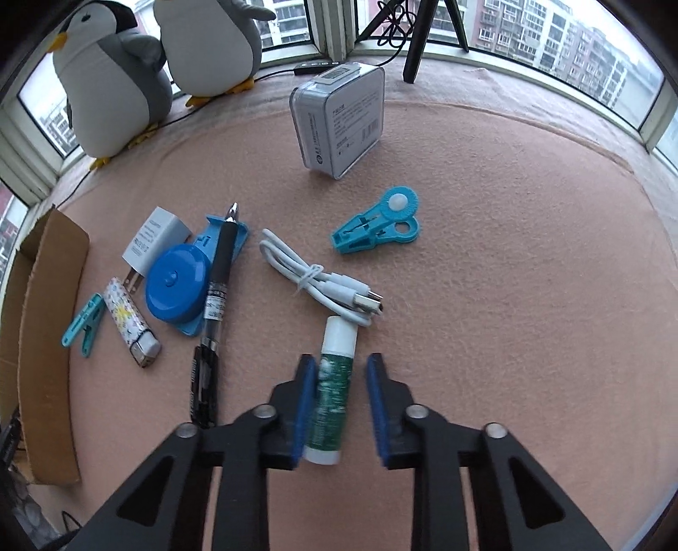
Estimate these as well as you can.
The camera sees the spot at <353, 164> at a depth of 17.3 cm.
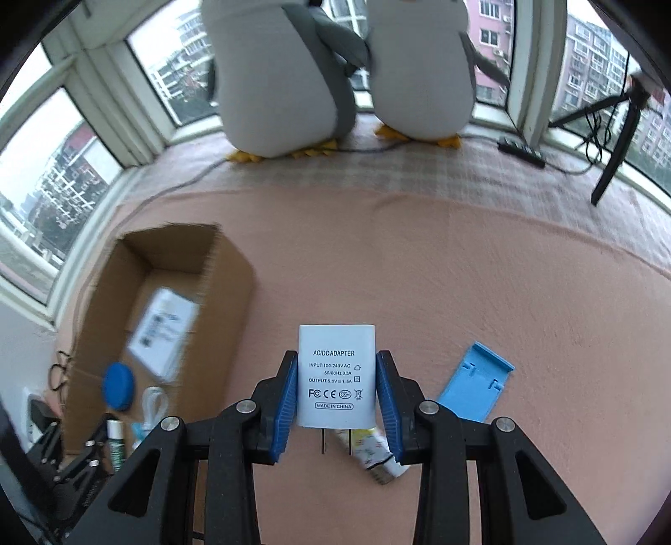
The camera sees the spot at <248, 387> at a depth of 17.6 cm.
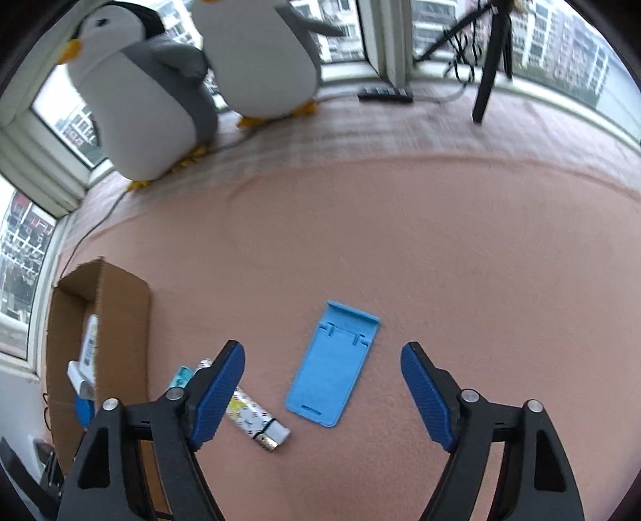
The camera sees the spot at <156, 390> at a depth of 16.8 cm.
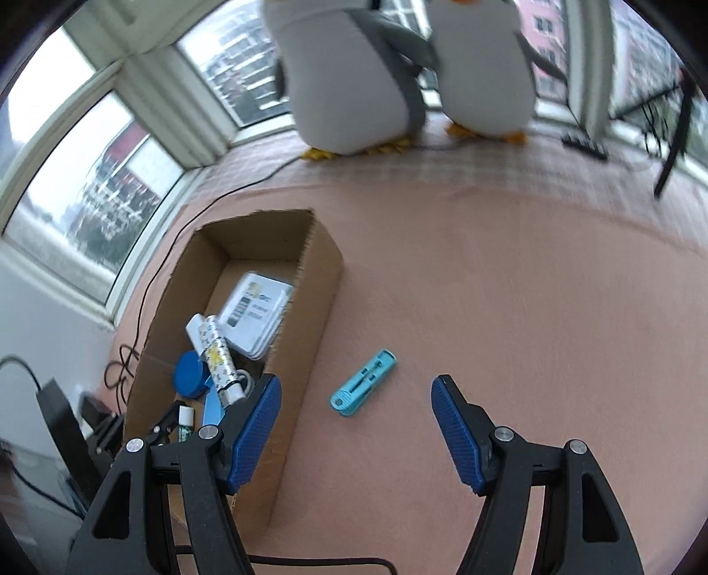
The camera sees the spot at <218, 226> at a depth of 25.0 cm.
